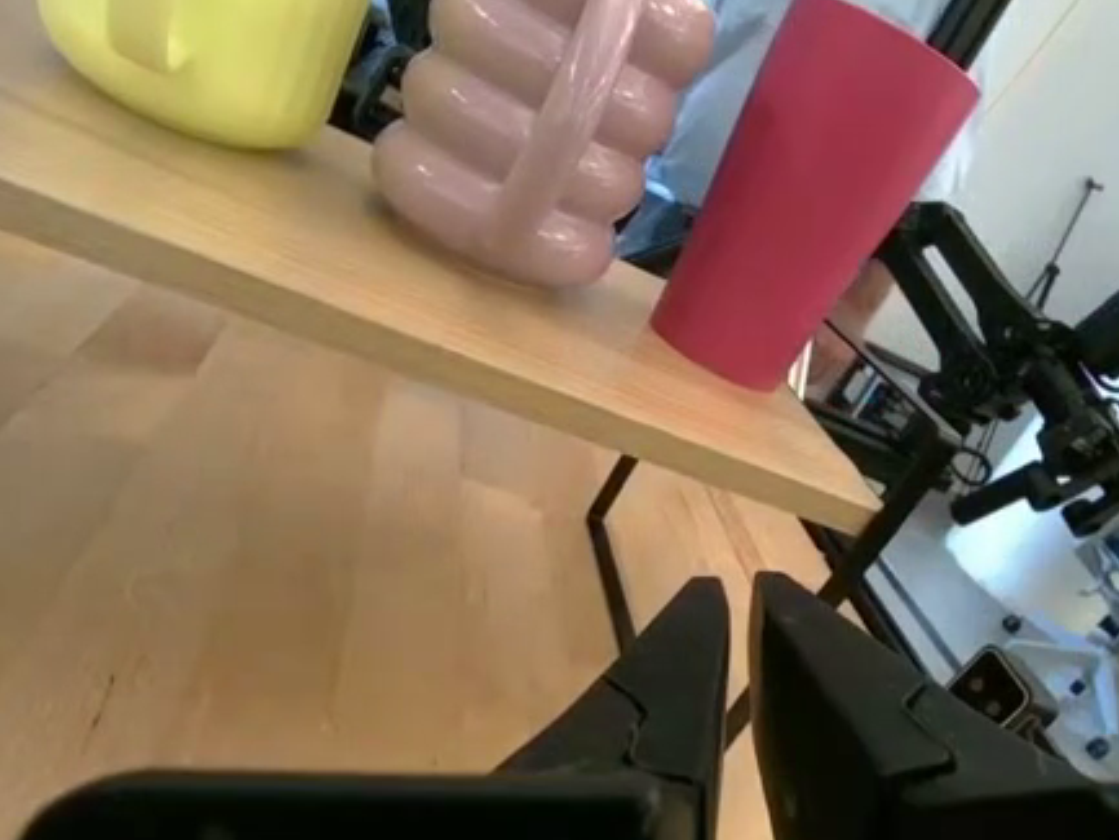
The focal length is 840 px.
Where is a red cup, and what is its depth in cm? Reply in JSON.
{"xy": [861, 102], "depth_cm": 27.2}
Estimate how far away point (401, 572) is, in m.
0.360
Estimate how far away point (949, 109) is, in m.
0.278
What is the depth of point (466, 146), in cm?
25.0
